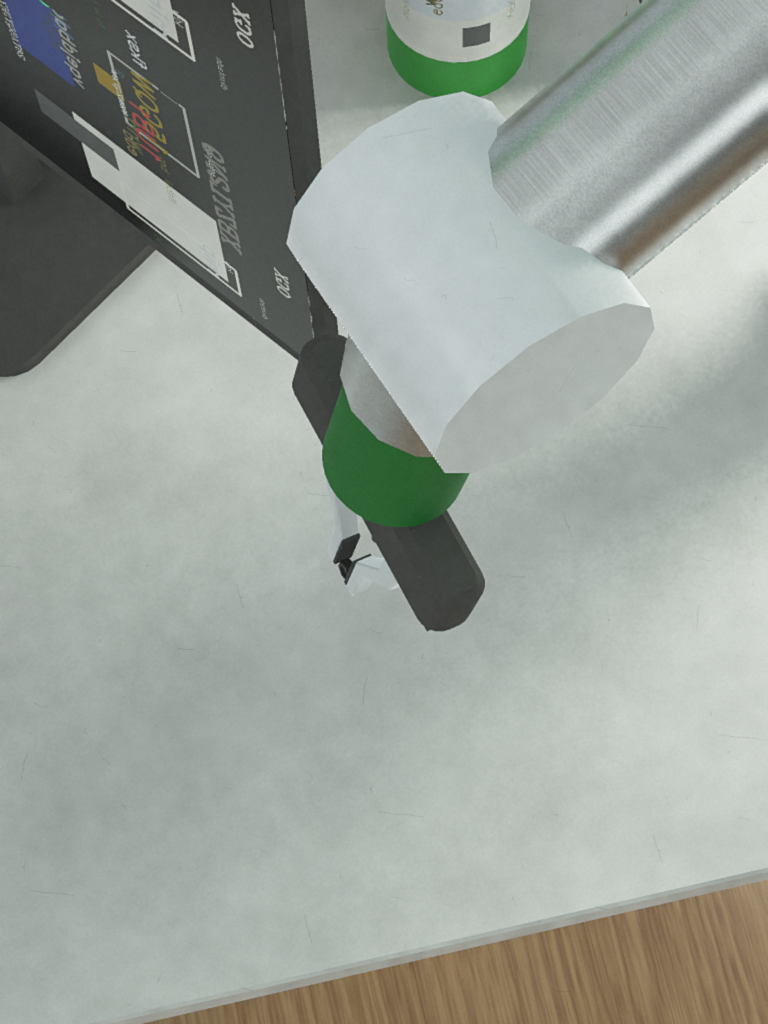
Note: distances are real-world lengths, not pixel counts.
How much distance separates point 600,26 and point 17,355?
420mm

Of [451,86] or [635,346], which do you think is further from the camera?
[451,86]

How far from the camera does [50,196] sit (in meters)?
1.144

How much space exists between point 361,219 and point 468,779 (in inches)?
17.40

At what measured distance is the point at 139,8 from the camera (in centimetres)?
75.7

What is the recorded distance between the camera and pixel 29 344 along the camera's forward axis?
1.107m

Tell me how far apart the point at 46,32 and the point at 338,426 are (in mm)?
241

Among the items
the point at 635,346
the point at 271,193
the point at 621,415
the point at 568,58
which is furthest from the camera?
the point at 568,58

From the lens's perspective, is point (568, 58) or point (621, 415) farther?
point (568, 58)

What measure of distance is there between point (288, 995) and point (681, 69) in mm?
1299

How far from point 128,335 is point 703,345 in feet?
1.110

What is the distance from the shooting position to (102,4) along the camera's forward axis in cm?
78.1

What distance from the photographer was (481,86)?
3.820 ft

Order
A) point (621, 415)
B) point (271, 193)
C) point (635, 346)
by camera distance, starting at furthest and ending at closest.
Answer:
point (621, 415) → point (271, 193) → point (635, 346)

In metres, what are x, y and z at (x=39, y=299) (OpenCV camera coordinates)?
(-0.204, -0.126, 1.118)

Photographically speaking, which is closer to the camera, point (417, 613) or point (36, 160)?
point (417, 613)

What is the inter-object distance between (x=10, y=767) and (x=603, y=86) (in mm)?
551

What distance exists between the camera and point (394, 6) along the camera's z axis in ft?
3.680

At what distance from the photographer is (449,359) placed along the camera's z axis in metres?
0.632

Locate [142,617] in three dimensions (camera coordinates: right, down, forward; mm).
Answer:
(-134, 59, 1053)

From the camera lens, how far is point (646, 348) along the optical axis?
110.7 centimetres

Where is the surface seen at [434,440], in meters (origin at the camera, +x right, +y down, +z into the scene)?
(0.017, -0.025, 0.650)

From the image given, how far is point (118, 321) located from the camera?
112.2 centimetres
